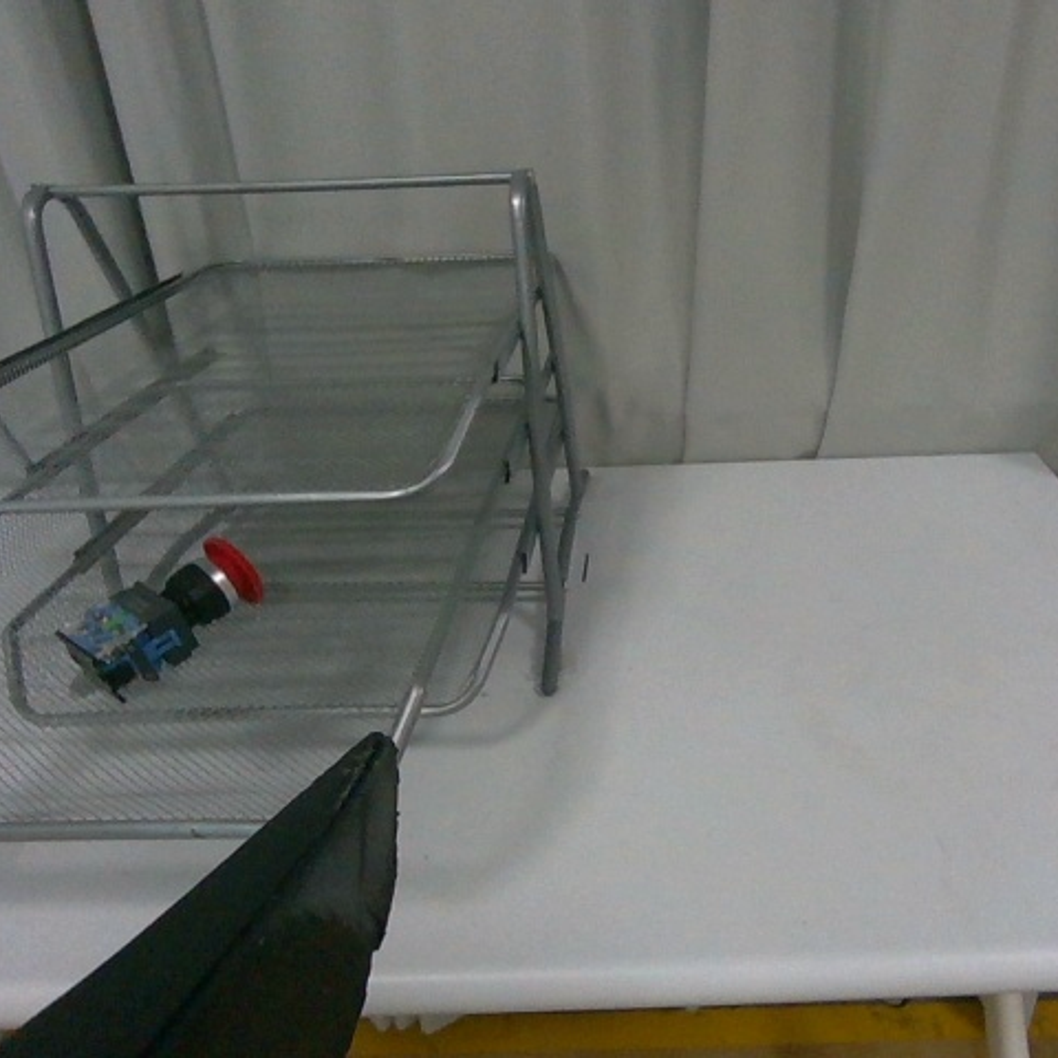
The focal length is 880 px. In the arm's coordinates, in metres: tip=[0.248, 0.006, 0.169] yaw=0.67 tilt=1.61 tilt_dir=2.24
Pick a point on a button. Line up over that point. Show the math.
Button: at (162, 611)
Where the gripper would land: below the image
Error right in the image: about -0.225 m
Error up in the image: about 0.244 m
Image right, in the arm's axes = (cos(yaw), sin(yaw)) = (cos(0.67), sin(0.67)) = (0.784, 0.621)
Image up, in the arm's axes = (-sin(yaw), cos(yaw)) = (-0.621, 0.784)
Move = error right * image right + error up * image up = -0.225 * (0.784, 0.621) + 0.244 * (-0.621, 0.784) = (-0.328, 0.052) m
Target = tip + move = (0.248, 0.006) + (-0.328, 0.052) = (-0.080, 0.058) m
Distance to move = sqrt((-0.328)^2 + 0.052^2) = 0.332 m
Lined up before the move (within 0.02 m)? 0.332 >= 0.02, so no
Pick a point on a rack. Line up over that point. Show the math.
Rack: at (543, 474)
Where the gripper would land: below the image
Error right in the image: about -0.075 m
Error up in the image: about 0.389 m
Image right, in the arm's axes = (cos(yaw), sin(yaw)) = (cos(0.67), sin(0.67)) = (0.784, 0.621)
Image up, in the arm's axes = (-sin(yaw), cos(yaw)) = (-0.621, 0.784)
Move = error right * image right + error up * image up = -0.075 * (0.784, 0.621) + 0.389 * (-0.621, 0.784) = (-0.300, 0.258) m
Target = tip + move = (0.248, 0.006) + (-0.300, 0.258) = (-0.052, 0.264) m
Distance to move = sqrt((-0.300)^2 + 0.258^2) = 0.396 m
Lined up before the move (within 0.02 m)? 0.396 >= 0.02, so no
